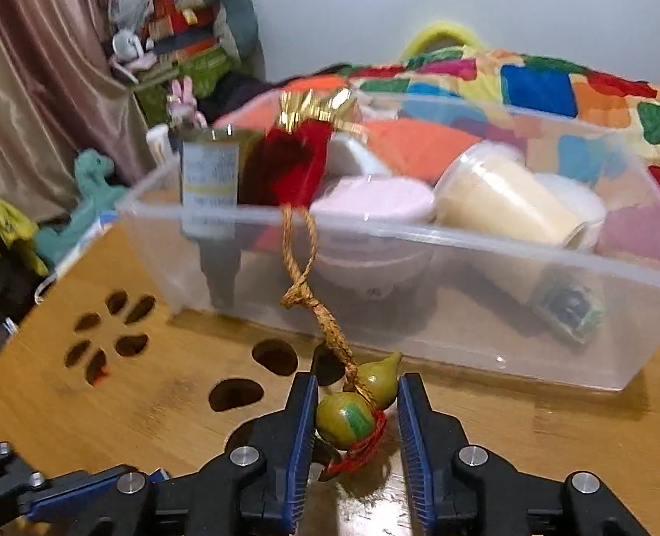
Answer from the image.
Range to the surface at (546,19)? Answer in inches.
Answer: about 41.4 inches
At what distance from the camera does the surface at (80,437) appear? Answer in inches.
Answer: about 6.0 inches
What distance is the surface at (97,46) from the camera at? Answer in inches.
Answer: about 53.5 inches
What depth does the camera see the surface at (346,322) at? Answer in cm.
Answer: about 16.3 centimetres
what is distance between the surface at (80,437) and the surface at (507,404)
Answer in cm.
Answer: about 21.5 centimetres
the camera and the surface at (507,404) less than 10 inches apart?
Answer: yes
